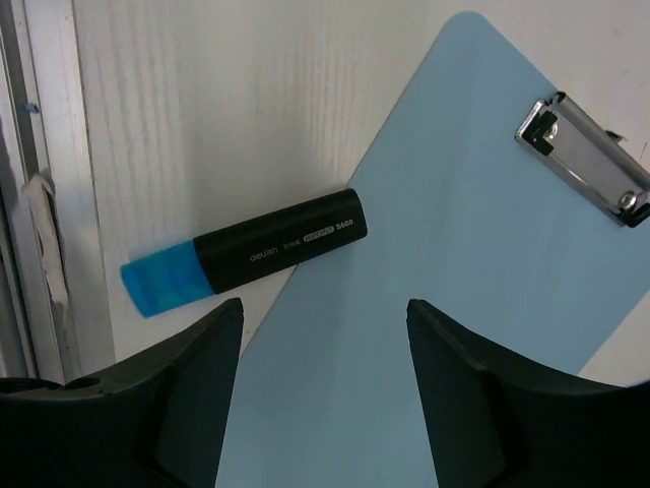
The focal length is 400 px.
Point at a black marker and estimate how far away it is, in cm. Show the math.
Pixel: (221, 259)
Opposite edges: (130, 294), (360, 208)
Size in pixels = sqrt((360 - 130)^2 + (294 - 208)^2) = 246 px
True size: about 10.3 cm
Distance = focal length * true size / size in pixels = 400 * 10.3 / 246 = 16.7 cm
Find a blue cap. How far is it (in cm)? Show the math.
Pixel: (166, 280)
Opposite edges: (129, 293), (201, 267)
Size in pixels = sqrt((201 - 129)^2 + (293 - 267)^2) = 77 px
True size: about 3.1 cm
Distance = focal length * true size / size in pixels = 400 * 3.1 / 77 = 16.1 cm
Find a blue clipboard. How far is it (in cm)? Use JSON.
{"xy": [477, 233], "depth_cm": 20.9}
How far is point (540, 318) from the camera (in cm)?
24.3
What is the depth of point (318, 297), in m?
0.201
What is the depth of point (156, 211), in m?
0.168
